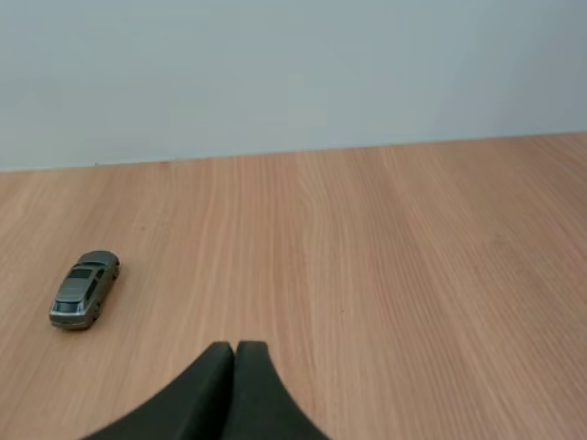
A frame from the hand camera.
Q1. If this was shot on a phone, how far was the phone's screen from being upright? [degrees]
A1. 34°.

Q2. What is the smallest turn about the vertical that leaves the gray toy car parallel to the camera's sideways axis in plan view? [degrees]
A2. 86°.

